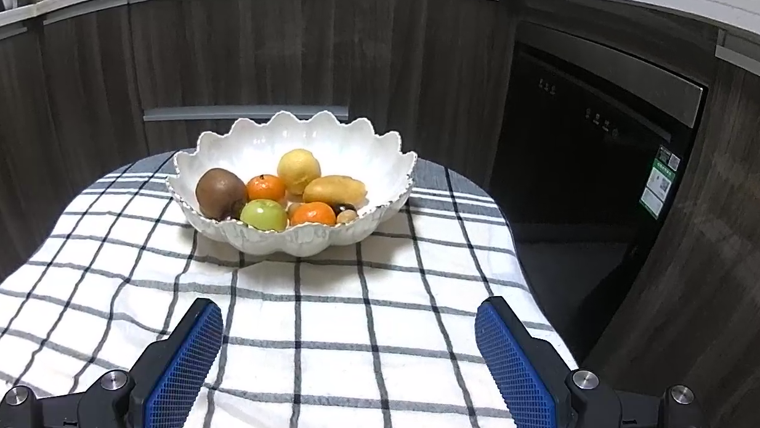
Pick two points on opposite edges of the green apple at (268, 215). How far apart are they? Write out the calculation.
Physical size: about 4.8 cm
Edge pixels: (240, 214), (287, 216)
Apparent size = sqrt((287 - 240)^2 + (216 - 214)^2) = 47 px
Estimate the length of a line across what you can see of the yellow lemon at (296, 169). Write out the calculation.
Physical size: about 4.7 cm
Edge pixels: (283, 180), (314, 156)
Apparent size = sqrt((314 - 283)^2 + (180 - 156)^2) = 39 px
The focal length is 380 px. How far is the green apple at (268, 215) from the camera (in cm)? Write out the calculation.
Distance = focal length * physical size / apparent size = 380 * 4.8 / 47 = 38.8 cm
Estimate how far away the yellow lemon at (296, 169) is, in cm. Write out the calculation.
Distance = focal length * physical size / apparent size = 380 * 4.7 / 39 = 45.8 cm
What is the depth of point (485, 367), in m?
0.27
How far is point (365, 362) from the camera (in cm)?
27.6
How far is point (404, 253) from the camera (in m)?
0.39
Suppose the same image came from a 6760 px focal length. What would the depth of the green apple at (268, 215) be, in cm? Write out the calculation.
Distance = focal length * physical size / apparent size = 6760 * 4.8 / 47 = 690.4 cm
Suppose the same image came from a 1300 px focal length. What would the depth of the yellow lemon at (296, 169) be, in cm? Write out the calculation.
Distance = focal length * physical size / apparent size = 1300 * 4.7 / 39 = 156.7 cm
